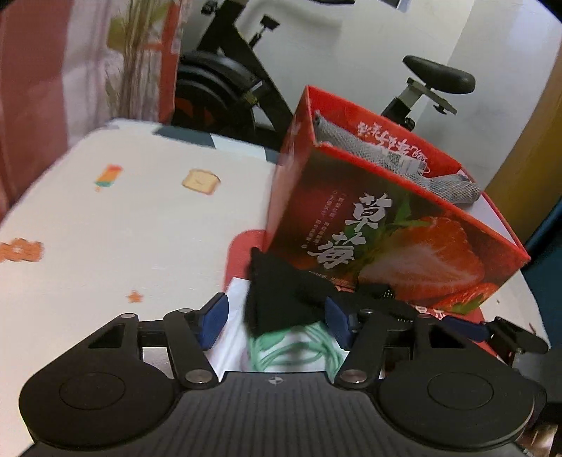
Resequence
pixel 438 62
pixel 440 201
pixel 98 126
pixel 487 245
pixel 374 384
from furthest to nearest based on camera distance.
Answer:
pixel 438 62 → pixel 98 126 → pixel 487 245 → pixel 440 201 → pixel 374 384

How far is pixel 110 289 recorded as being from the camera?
6.95 inches

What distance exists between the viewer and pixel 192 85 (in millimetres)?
643

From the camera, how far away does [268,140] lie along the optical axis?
0.812 meters

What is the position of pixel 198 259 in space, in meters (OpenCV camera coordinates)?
(-0.070, 0.020, 0.228)

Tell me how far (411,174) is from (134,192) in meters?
0.411

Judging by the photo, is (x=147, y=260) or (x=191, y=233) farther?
(x=191, y=233)

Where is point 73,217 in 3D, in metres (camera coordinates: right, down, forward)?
(-0.202, -0.020, 0.204)

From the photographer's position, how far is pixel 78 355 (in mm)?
56

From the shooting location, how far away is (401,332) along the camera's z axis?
8.5 cm

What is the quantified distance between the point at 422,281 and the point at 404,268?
0.036m

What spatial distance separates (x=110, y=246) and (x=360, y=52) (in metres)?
1.044

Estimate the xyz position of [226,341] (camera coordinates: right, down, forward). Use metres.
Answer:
(-0.037, 0.076, 0.180)

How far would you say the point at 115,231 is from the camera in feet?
0.704

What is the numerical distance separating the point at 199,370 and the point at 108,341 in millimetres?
42

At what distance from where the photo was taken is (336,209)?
0.195 metres

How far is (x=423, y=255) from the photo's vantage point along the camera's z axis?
0.715 ft

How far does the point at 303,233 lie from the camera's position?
0.704ft

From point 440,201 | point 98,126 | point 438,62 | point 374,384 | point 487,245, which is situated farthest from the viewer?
point 438,62

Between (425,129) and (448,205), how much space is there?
3.197ft

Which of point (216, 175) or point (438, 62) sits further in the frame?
point (438, 62)

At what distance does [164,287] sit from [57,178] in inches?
8.16

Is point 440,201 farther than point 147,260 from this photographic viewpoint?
No
